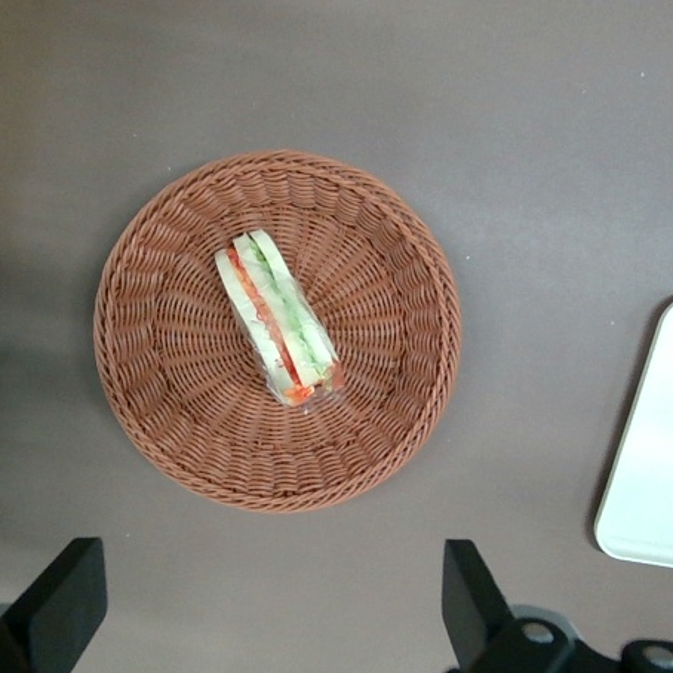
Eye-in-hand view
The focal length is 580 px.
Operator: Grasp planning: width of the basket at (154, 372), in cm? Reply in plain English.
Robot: Width-wise, the basket at (154, 372) comes in at 29.3 centimetres.
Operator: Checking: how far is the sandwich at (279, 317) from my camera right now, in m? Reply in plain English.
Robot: Relative to the camera, the sandwich at (279, 317) sits at a depth of 0.419 metres.
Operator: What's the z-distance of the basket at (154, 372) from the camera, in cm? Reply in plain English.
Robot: The estimated depth of the basket at (154, 372) from the camera is 50.2 centimetres.
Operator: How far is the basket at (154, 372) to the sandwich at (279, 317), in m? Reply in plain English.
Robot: A straight line from the basket at (154, 372) to the sandwich at (279, 317) would be 0.148 metres long.
